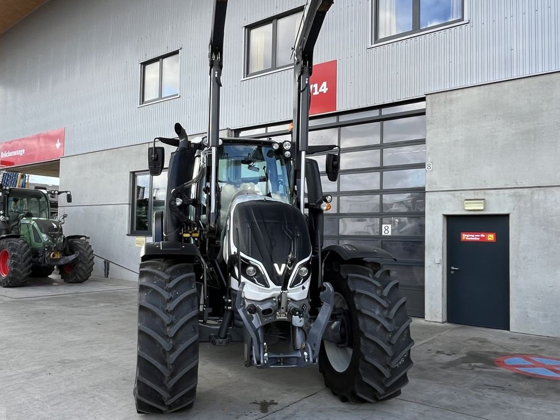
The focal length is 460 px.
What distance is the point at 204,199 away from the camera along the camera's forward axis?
4988 mm

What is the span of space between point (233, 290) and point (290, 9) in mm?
7914

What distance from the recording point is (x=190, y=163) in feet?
17.8

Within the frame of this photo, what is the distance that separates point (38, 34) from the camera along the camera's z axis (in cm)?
1657

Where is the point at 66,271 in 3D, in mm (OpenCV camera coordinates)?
(-5476, 1569, 11636)

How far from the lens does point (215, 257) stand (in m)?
4.71

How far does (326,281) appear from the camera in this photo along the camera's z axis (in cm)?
437

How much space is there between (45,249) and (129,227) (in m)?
2.42

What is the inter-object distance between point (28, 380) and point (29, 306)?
14.8ft

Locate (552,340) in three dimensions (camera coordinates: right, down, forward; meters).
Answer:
(3.82, 1.83, 6.67)

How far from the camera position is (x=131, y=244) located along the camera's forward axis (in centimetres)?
1263

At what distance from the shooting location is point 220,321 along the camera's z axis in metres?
4.43

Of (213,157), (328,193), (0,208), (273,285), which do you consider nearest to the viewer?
(273,285)

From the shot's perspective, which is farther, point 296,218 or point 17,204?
point 17,204

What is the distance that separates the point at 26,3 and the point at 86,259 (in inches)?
424

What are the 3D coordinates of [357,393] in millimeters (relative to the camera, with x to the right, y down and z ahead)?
(621, 1480, 3766)

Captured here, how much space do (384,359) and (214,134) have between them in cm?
242

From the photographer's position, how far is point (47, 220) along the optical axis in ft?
37.5

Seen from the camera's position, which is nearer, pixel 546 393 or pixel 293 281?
pixel 293 281

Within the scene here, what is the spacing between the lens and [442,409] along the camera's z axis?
3.89 meters

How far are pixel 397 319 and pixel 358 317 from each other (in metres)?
0.32

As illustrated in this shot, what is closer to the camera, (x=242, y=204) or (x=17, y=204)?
(x=242, y=204)

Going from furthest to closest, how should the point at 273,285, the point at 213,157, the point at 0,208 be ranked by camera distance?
the point at 0,208 → the point at 213,157 → the point at 273,285
